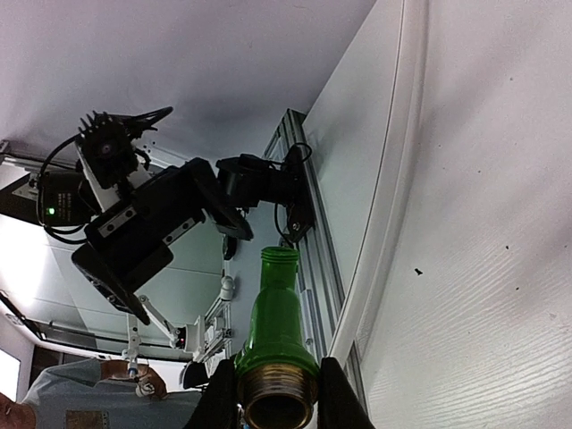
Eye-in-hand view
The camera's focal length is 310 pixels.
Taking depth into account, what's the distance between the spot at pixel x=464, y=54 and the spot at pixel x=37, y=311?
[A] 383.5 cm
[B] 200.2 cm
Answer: [A]
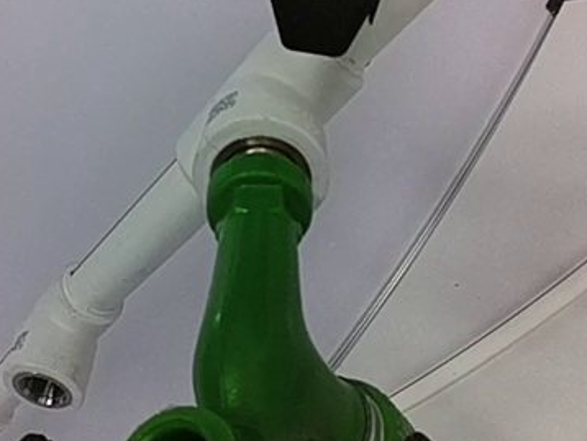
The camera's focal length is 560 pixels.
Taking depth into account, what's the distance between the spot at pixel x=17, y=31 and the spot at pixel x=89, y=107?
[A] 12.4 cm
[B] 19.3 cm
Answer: [A]
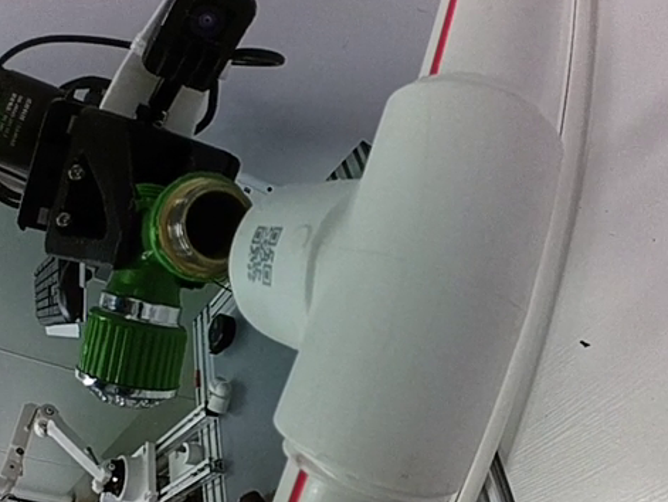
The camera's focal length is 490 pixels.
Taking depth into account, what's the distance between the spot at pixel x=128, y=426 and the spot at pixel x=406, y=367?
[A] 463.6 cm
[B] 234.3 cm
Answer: [B]
